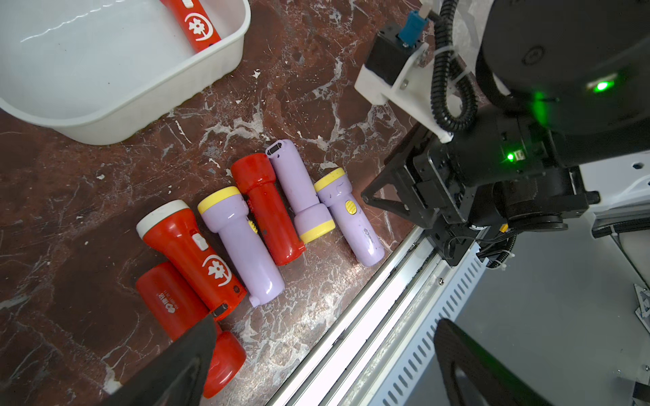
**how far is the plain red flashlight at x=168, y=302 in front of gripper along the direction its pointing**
Estimated 3.3 inches.

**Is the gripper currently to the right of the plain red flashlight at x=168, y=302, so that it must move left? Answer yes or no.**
yes

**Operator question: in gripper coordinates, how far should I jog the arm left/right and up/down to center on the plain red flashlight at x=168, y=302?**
Move 5.5 inches to the left and 3.2 inches down.

